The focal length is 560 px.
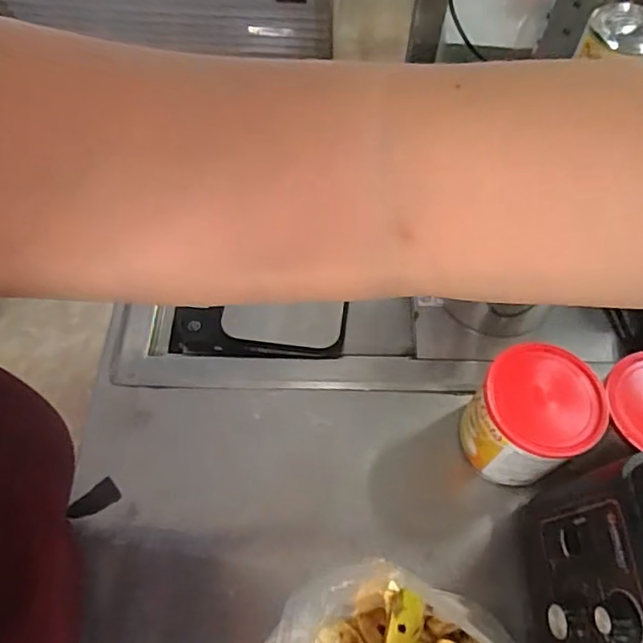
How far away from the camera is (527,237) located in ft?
0.532

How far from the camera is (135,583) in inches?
20.30

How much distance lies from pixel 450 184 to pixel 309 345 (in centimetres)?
45.9

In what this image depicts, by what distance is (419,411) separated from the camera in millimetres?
587

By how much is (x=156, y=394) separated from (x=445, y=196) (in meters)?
0.496

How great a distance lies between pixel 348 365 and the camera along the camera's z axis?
61.8 centimetres

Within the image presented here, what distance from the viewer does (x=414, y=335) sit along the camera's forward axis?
25.62 inches

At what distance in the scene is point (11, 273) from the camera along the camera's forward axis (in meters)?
0.172

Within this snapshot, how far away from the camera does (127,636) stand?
1.619ft

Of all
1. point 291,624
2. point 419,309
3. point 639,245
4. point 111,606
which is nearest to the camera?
point 639,245

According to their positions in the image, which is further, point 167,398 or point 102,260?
point 167,398

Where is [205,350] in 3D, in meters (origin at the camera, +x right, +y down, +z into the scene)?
(-0.132, 0.033, 0.637)

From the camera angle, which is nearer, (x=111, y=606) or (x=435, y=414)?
(x=111, y=606)

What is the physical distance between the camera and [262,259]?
6.78 inches

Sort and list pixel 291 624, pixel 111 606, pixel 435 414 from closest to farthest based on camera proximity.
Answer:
pixel 291 624, pixel 111 606, pixel 435 414

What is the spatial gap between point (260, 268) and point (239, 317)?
44.0 centimetres

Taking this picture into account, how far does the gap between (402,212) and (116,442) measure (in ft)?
1.606

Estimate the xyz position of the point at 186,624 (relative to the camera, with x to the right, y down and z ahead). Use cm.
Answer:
(-12.1, 27.0, 50.0)

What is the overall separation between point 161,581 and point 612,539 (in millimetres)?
384

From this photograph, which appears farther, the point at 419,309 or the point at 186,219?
the point at 419,309

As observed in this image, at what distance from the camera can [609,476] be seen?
40.9cm

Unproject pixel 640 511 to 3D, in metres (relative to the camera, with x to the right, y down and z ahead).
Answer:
(0.212, 0.126, 0.372)
